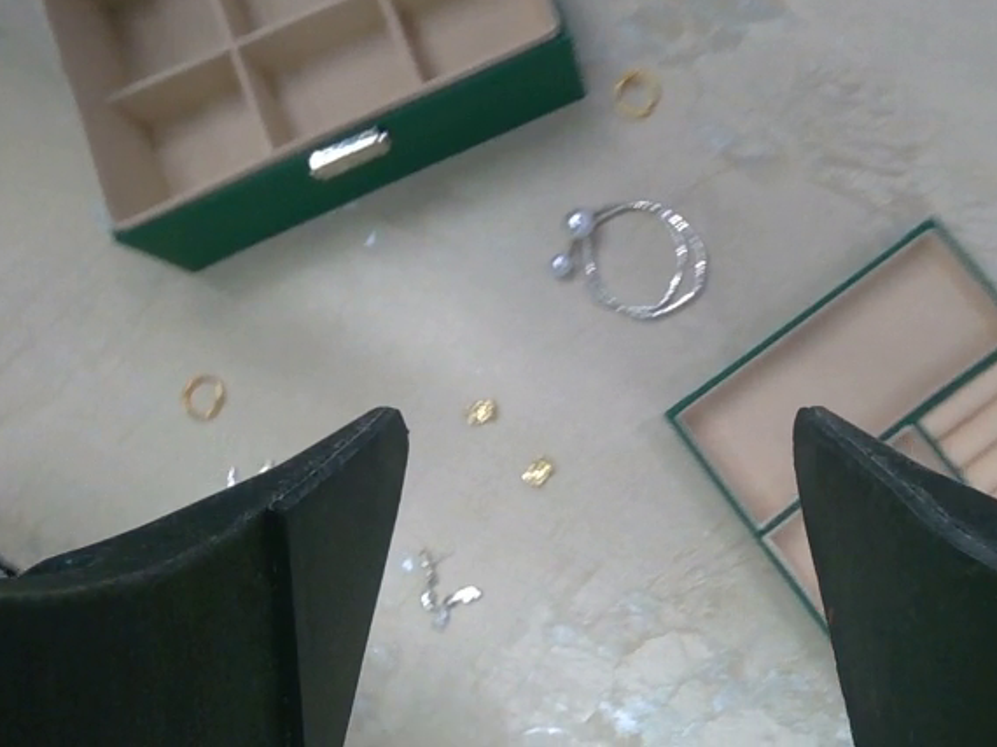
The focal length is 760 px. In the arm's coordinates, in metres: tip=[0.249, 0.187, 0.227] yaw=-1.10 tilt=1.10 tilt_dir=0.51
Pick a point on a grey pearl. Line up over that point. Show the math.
Grey pearl: pixel (578, 221)
Where the gripper would land: (641, 464)
Error right in the picture ≈ -0.030 m
Error up in the picture ≈ 0.121 m
Picture right, in the arm's axes = (cos(yaw), sin(yaw)) = (cos(-1.10), sin(-1.10)) = (0.454, -0.891)
Picture up, in the arm's axes = (-sin(yaw), cos(yaw)) = (0.891, 0.454)
Move = error right × picture right + error up × picture up = -0.030 × (0.454, -0.891) + 0.121 × (0.891, 0.454) = (0.094, 0.082) m
Target = tip + move = (0.249, 0.187) + (0.094, 0.082) = (0.343, 0.269) m
Distance to move = √(0.094² + 0.082²) = 0.125 m
Lined up before the move (within 0.02 m)? 0.125 ≥ 0.02, so no
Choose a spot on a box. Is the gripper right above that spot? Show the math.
Box: pixel (305, 49)
Where the gripper would land: (641, 464)
Error right in the picture ≈ -0.173 m
Error up in the picture ≈ 0.216 m
Picture right, in the arm's axes = (cos(yaw), sin(yaw)) = (cos(-1.10), sin(-1.10)) = (0.454, -0.891)
Picture up, in the arm's axes = (-sin(yaw), cos(yaw)) = (0.891, 0.454)
Move = error right × picture right + error up × picture up = -0.173 × (0.454, -0.891) + 0.216 × (0.891, 0.454) = (0.114, 0.252) m
Target = tip + move = (0.249, 0.187) + (0.114, 0.252) = (0.363, 0.439) m
Distance to move = √(0.114² + 0.252²) = 0.277 m
Lined up (within 0.02 m)? 0.277 ≥ 0.02, so no
